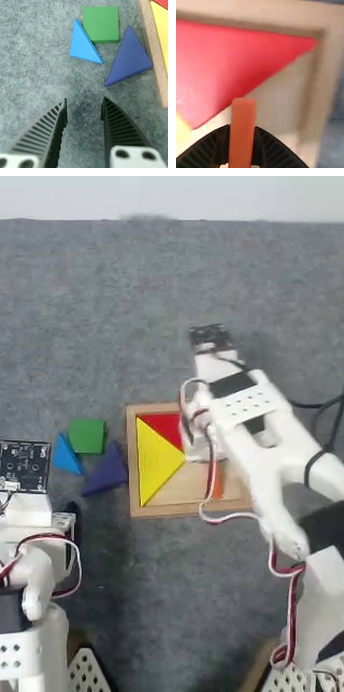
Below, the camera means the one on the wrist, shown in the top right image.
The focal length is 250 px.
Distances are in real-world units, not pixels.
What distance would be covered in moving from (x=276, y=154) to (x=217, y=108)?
0.038 metres

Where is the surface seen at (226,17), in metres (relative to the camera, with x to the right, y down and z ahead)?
(-0.015, -0.030, 0.112)

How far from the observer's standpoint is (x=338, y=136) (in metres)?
0.128

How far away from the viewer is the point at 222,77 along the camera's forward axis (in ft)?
0.385

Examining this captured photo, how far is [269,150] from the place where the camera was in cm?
10.6

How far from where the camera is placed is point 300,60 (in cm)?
11.7

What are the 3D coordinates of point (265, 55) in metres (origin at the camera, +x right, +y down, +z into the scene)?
(0.002, -0.013, 0.114)

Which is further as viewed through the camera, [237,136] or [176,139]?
[176,139]

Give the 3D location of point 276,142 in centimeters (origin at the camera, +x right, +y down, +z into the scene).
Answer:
(0.8, 2.6, 11.1)

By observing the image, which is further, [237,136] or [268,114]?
[268,114]

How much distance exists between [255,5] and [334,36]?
3.7 cm

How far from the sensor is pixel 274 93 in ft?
0.403

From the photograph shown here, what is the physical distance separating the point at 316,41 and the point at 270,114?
1.67 inches

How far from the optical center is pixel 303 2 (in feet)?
0.348

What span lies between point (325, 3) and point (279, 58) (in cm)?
3.0

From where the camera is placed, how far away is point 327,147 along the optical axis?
130mm

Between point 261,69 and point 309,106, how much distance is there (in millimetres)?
30

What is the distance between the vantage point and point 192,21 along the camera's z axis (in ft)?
0.372

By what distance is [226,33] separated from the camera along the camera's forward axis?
11.2 centimetres
